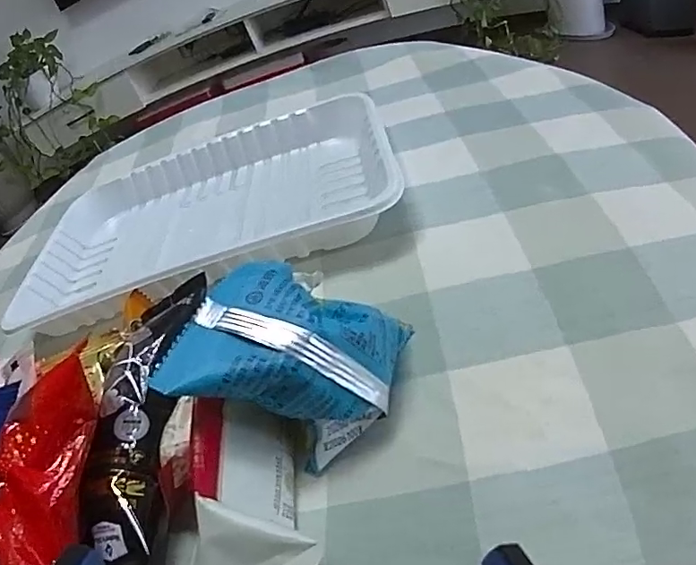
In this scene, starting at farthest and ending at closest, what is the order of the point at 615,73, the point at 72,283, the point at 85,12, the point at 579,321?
the point at 85,12 > the point at 615,73 > the point at 72,283 > the point at 579,321

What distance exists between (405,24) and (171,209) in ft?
6.870

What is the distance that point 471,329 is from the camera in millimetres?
241

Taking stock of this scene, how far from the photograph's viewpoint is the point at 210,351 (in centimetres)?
17.9

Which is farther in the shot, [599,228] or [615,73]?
[615,73]

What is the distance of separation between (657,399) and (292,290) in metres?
0.145

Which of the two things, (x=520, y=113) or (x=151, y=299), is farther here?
(x=520, y=113)

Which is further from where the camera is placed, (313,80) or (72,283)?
(313,80)

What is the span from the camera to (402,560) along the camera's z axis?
0.165 m

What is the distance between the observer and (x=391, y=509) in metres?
0.183

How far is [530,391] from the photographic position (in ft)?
0.677

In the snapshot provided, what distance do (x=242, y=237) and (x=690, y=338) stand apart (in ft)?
0.892

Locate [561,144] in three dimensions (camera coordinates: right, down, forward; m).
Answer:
(0.145, -0.099, 0.350)

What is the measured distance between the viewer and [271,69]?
209.1 cm

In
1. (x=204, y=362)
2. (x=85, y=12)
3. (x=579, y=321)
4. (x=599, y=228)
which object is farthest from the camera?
(x=85, y=12)

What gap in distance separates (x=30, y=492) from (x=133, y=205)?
0.346m

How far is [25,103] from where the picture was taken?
195.1 centimetres

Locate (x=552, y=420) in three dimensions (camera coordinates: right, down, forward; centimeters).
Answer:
(7.8, 4.9, 19.3)

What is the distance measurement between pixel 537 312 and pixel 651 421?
0.244 feet

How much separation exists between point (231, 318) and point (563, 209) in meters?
0.201

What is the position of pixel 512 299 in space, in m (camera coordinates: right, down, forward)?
(0.077, 0.006, 0.249)

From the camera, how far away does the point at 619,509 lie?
157 mm

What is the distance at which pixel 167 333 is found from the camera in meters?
0.244
